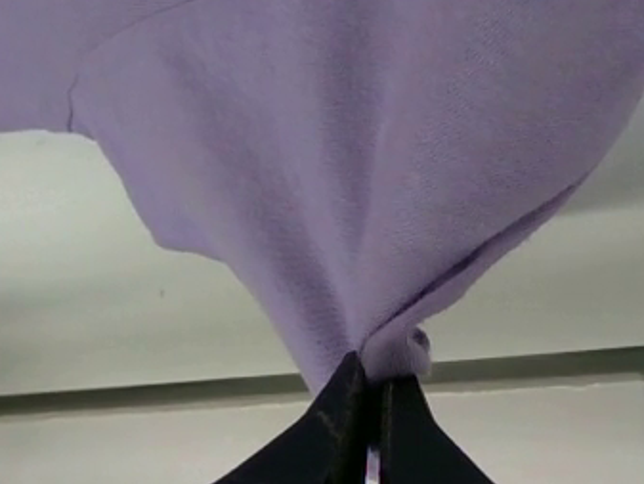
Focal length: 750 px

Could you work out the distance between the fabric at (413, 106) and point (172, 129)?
3.3 inches.
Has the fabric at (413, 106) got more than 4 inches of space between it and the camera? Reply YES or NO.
YES.
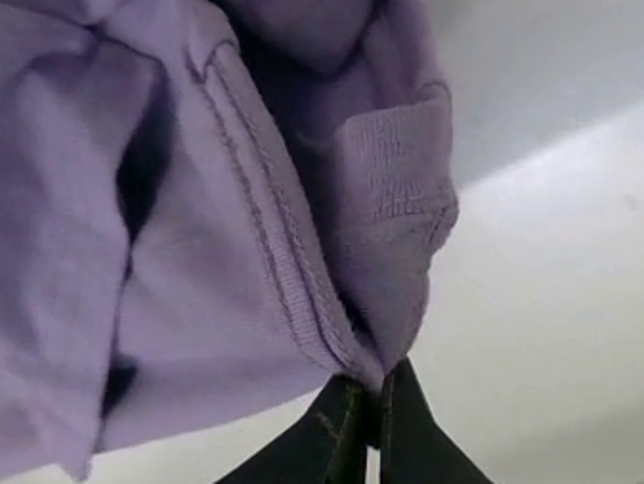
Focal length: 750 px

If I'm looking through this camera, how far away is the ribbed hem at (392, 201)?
5.8 inches.
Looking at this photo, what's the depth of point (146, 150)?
7.9 inches.
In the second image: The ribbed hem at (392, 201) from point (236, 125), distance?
1.4 inches.
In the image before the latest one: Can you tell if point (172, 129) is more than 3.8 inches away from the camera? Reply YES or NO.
YES.
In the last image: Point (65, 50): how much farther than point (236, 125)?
1.5 inches.
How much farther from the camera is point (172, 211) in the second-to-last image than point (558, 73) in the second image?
2.8 inches.
